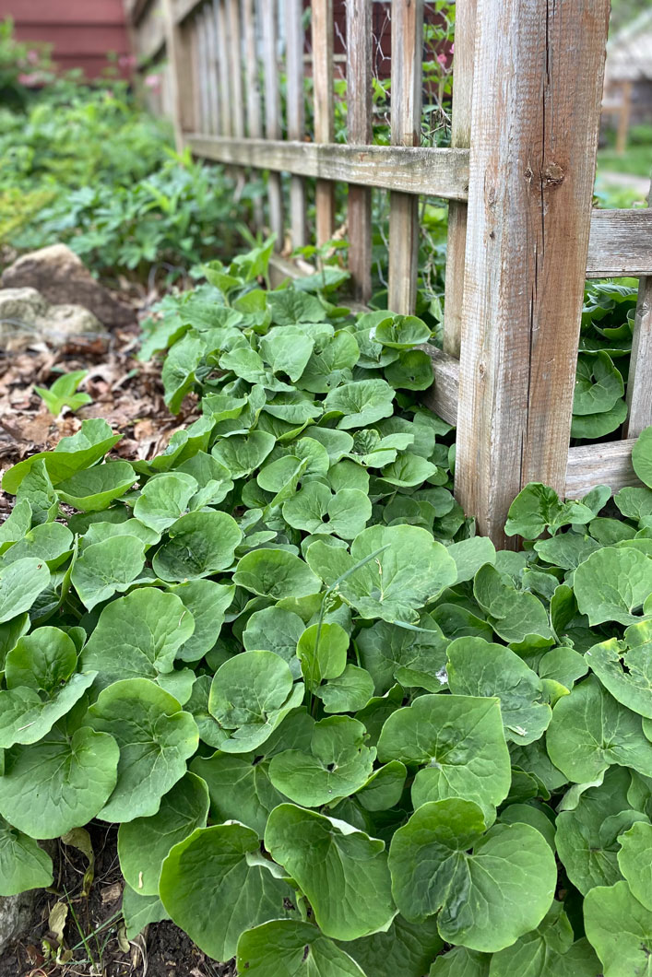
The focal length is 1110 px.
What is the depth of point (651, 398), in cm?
153.1
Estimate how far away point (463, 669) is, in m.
1.225
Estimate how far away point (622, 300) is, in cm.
161.1
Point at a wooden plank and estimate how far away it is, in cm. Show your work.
Position in the image: (348, 162)
Endpoints: (190, 143), (468, 176)
Apparent size = sqrt((468 - 190)^2 + (176 - 143)^2) = 280 px
Physical size ≈ 45.0 cm
Distance from the camera = focal length * physical size / apparent size = 1110 * 45.0 / 280 = 178.4 cm
